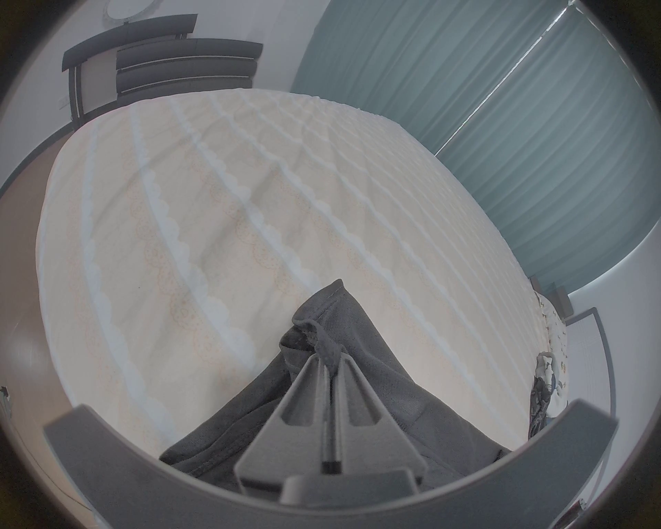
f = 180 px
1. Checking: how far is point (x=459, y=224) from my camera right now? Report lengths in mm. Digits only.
430
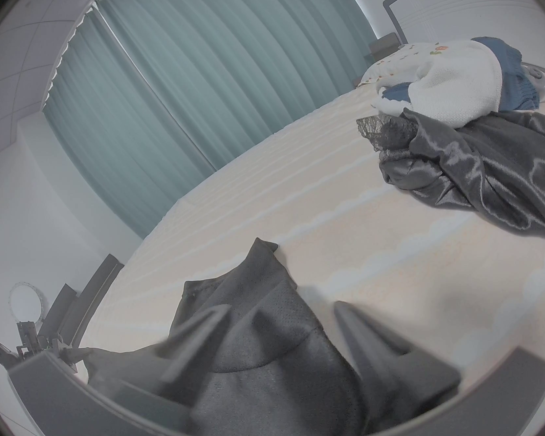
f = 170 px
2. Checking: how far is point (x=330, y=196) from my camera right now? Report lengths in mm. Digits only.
199
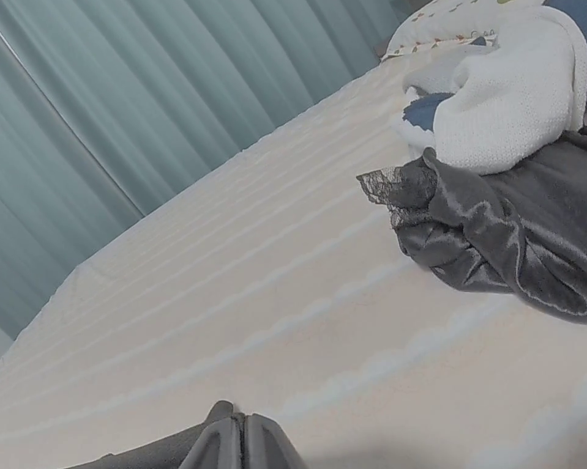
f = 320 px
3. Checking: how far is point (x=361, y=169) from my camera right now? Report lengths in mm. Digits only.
422
